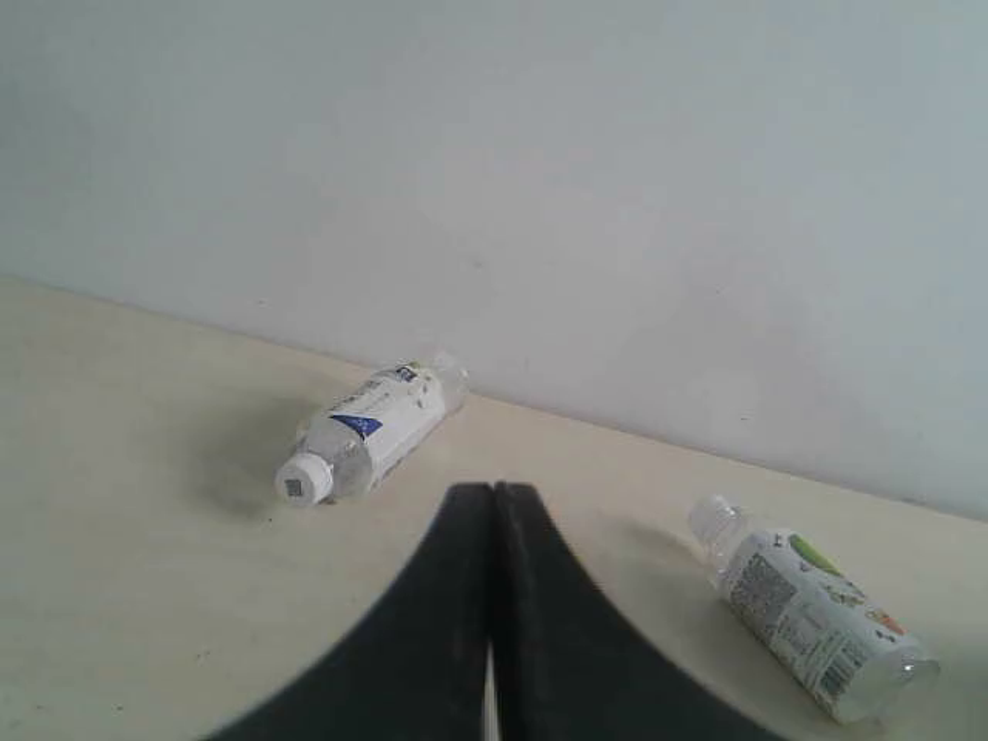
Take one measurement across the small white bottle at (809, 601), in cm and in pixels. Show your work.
Physical size ≈ 6.8 cm
Endpoints: (767, 644), (839, 572)
Apparent size = √((839 - 767)² + (644 - 572)²) = 102 px
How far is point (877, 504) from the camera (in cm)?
83.4
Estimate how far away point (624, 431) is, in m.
0.777
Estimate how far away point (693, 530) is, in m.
0.598
